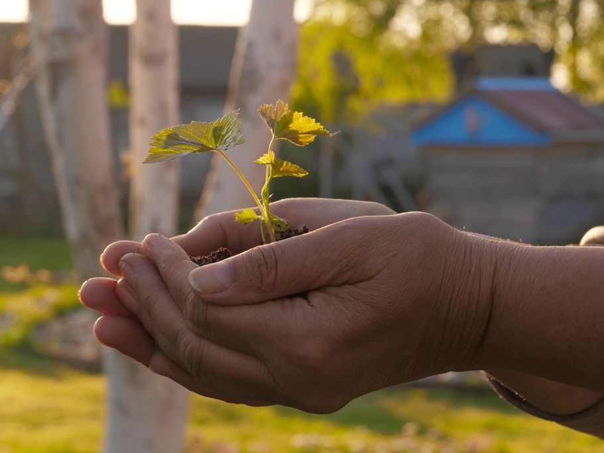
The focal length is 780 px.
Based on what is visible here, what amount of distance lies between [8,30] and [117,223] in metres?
11.1

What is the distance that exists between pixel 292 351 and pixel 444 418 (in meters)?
4.61

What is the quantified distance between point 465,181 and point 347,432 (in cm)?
616

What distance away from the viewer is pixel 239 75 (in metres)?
3.12

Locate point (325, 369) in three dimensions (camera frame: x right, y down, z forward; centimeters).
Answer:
(3, 22, 118)

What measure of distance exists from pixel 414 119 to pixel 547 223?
249 centimetres

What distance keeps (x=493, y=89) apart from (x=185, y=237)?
9.02 metres

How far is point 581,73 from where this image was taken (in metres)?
17.9

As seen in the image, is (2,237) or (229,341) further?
(2,237)

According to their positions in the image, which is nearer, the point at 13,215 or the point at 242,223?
the point at 242,223

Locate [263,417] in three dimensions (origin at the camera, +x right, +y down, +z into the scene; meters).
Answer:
(-0.27, 1.35, 5.50)

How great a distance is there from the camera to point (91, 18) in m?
3.35

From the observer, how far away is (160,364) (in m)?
1.40

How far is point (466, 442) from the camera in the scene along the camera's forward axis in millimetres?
4457

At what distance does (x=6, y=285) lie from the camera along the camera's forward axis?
9.99 meters

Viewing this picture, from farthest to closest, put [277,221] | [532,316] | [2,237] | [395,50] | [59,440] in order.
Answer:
[395,50]
[2,237]
[59,440]
[277,221]
[532,316]

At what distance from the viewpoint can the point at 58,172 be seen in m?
3.55

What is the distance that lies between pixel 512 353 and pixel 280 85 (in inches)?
82.3

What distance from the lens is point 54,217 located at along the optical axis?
13.7 m

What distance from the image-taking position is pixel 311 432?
4953 mm

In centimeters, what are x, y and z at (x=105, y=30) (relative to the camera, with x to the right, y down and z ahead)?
(-89, -89, 350)

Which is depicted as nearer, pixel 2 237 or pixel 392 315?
pixel 392 315

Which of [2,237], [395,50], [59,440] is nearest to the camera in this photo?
[59,440]
